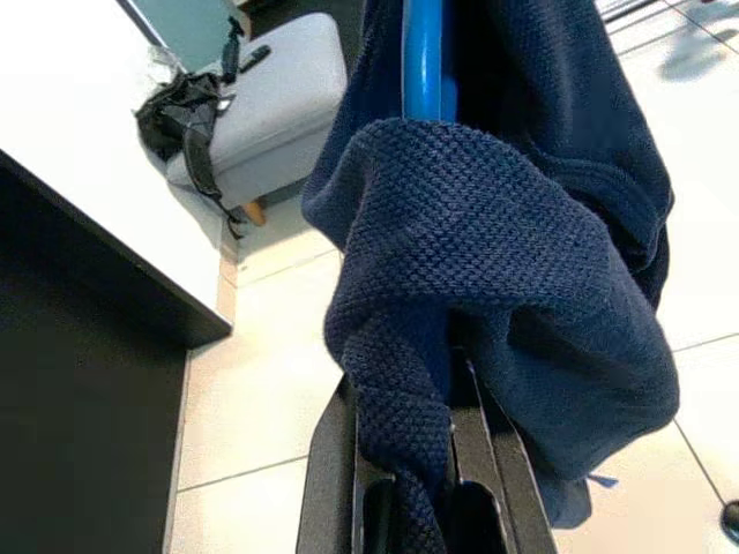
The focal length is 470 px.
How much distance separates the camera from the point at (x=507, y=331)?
8.3 cm.
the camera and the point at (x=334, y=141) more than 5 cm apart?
Yes.
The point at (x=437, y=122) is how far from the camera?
6.9 cm.
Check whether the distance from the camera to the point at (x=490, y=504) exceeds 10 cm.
No.
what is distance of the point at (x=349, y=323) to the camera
7.3 cm.
